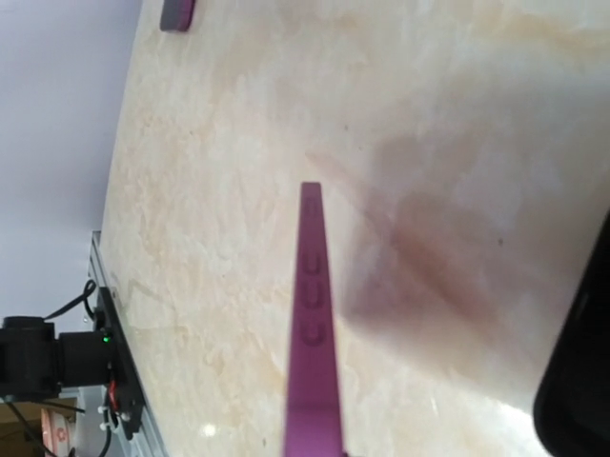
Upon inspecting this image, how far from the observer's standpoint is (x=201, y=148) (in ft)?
1.125

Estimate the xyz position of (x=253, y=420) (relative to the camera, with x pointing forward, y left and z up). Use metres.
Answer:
(0.271, 0.028, -0.111)

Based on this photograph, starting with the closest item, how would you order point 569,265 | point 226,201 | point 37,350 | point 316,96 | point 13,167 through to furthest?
point 569,265 → point 316,96 → point 226,201 → point 37,350 → point 13,167

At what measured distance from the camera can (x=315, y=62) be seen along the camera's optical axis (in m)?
0.229

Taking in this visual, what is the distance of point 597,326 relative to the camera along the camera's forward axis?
0.111 m

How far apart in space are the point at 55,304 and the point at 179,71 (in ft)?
1.686

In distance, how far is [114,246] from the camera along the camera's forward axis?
56.5 cm

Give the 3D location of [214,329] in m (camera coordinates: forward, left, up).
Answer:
(0.315, 0.056, -0.067)

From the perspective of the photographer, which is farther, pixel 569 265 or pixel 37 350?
pixel 37 350

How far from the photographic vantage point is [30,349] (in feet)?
1.459

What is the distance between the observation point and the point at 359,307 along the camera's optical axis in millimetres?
198

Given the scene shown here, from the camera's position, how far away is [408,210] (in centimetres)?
17.7

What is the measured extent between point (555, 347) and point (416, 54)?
115mm

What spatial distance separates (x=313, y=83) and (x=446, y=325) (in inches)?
5.19

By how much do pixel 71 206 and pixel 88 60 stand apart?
21.1 centimetres

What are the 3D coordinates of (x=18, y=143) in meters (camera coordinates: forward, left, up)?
(0.568, 0.363, 0.110)

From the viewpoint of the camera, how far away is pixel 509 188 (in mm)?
141

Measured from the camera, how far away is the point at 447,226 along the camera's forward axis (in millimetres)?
161

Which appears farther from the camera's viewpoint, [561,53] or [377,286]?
[377,286]

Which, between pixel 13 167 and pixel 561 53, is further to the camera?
pixel 13 167

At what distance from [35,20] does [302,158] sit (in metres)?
0.461

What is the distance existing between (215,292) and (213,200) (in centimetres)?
6.2

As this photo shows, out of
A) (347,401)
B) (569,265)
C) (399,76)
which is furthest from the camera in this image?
(347,401)
